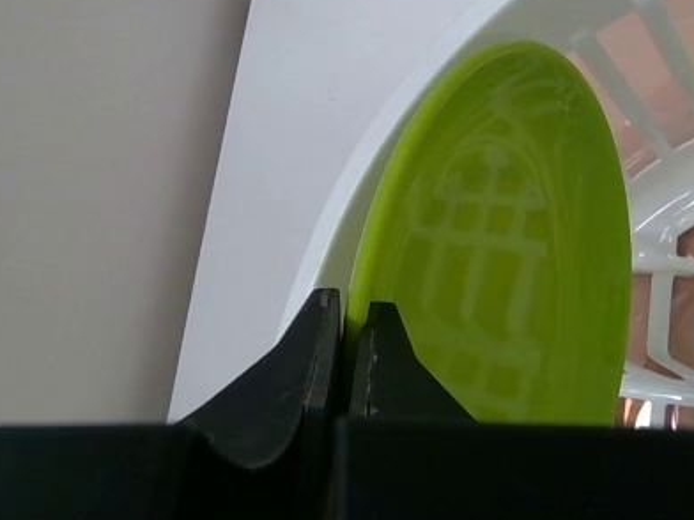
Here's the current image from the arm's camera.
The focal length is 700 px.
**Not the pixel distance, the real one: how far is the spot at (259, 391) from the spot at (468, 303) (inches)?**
4

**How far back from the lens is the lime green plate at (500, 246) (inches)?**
8

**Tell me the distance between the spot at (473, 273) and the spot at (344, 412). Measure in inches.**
3

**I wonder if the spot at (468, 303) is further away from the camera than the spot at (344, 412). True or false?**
true

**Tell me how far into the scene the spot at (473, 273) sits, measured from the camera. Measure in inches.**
7

